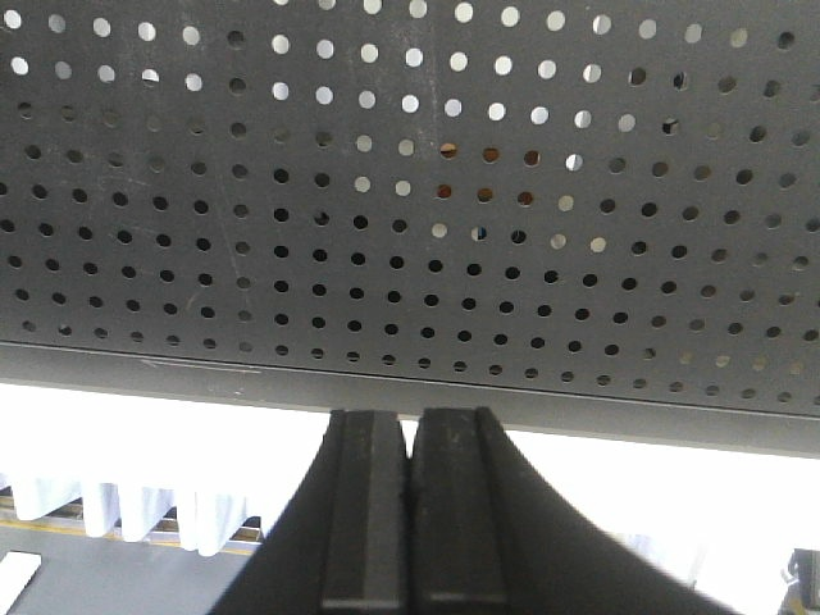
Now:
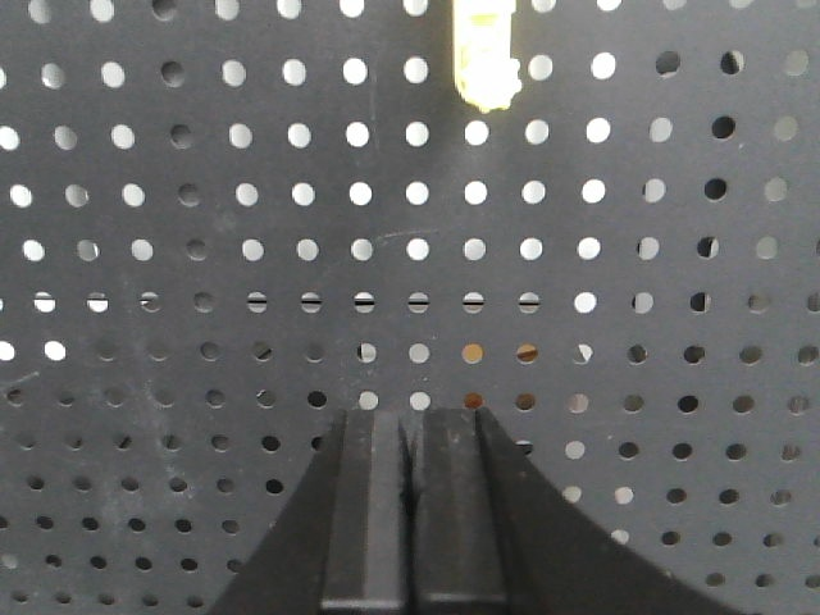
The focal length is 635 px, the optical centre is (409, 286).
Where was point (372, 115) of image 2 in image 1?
out of view
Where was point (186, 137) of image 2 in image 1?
out of view
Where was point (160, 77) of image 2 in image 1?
out of view
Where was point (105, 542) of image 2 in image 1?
[119, 110]
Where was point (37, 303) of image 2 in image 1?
out of view
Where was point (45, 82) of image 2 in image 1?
out of view
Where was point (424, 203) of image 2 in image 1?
out of view
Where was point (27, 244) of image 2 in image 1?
out of view
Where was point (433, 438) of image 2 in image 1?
on the gripper
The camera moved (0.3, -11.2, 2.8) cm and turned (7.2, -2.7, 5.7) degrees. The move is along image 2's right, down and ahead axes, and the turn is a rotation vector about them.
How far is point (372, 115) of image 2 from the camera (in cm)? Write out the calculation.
In image 1: out of view, so can't triangulate
Depth by eye ~ 17.4 cm
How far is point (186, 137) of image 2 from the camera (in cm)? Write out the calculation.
In image 1: out of view, so can't triangulate
Depth by eye ~ 17.8 cm
